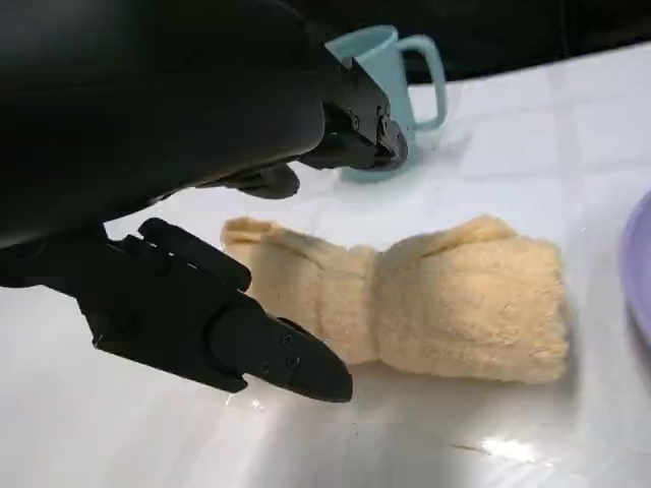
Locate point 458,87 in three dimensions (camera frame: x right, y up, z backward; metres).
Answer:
(0.134, 0.167, -0.420)

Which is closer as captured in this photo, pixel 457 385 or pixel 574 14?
pixel 457 385

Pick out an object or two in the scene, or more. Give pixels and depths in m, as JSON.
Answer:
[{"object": "towel", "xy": [427, 304], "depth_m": 0.148}]

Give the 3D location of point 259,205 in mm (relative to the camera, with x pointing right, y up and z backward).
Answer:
(-67, 38, -383)

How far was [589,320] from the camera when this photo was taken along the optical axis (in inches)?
7.01

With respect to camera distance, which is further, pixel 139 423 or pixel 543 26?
pixel 543 26

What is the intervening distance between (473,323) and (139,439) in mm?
195

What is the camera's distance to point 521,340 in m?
0.137

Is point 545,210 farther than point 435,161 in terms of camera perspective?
No

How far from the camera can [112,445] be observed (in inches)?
8.92

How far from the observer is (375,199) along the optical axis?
1.037 ft

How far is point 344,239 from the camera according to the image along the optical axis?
293 mm

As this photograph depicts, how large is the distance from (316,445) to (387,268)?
89 millimetres

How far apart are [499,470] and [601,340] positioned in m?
0.072

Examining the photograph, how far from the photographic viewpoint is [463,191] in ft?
0.926

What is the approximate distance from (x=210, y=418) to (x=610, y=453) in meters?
0.182

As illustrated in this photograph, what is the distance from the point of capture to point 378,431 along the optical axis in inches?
6.91

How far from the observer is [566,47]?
648 mm
